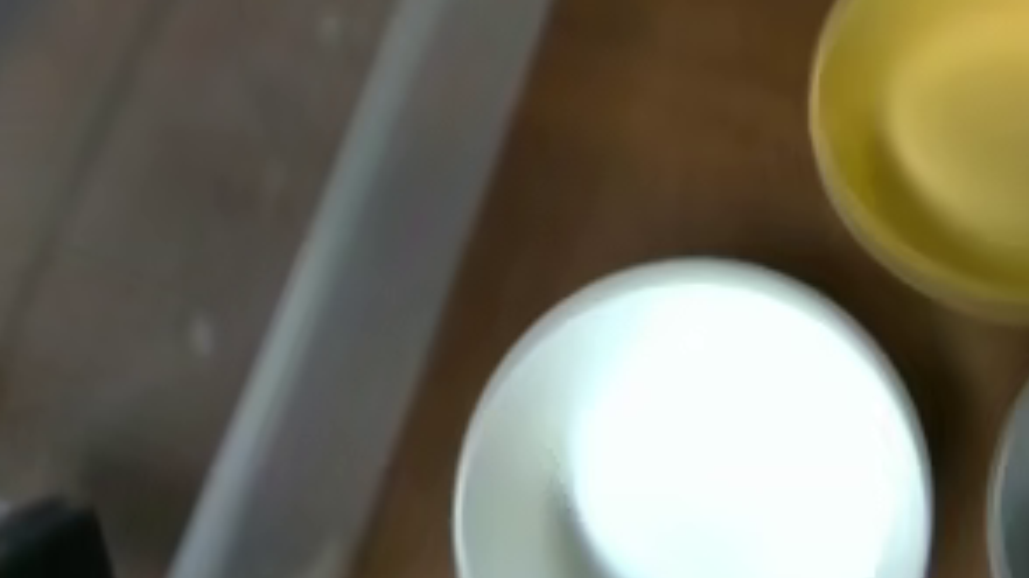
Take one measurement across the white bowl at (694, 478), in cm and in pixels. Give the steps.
Real size ≈ 12.2 cm
Edge pixels: (456, 520), (929, 520)
Size in the image = 929 - 456 = 473 px
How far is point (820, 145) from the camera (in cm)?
32.0
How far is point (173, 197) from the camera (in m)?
0.404
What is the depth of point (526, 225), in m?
0.369
